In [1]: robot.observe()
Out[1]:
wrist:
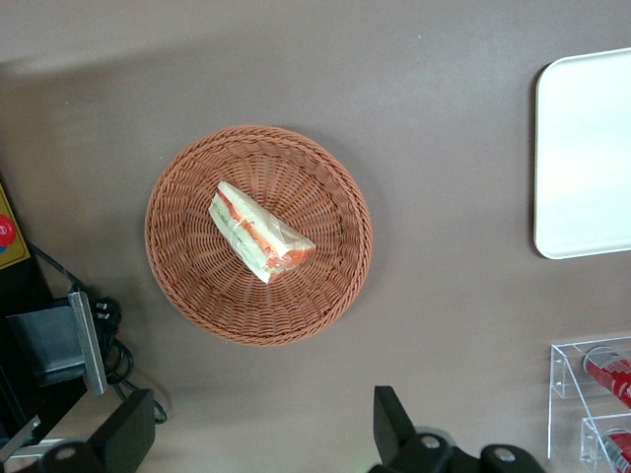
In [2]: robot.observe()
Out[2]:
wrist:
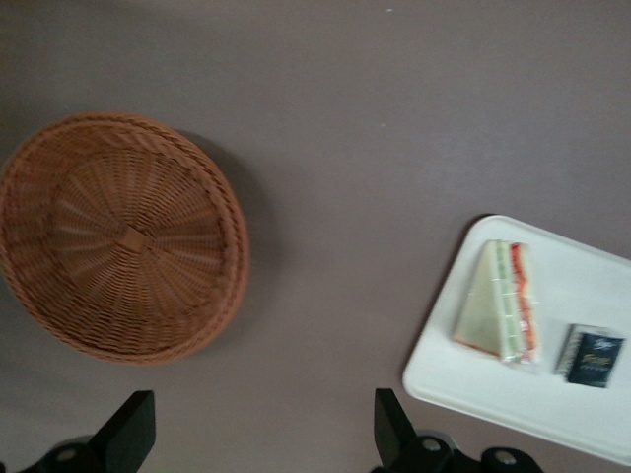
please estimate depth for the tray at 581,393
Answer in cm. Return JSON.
{"result_cm": 51.2}
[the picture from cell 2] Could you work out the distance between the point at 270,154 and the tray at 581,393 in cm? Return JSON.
{"result_cm": 51.8}
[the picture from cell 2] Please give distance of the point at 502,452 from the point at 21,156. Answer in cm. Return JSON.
{"result_cm": 49.7}
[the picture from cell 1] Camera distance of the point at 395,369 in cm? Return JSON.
{"result_cm": 59.8}
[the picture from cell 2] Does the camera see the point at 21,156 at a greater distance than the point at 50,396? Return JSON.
{"result": false}
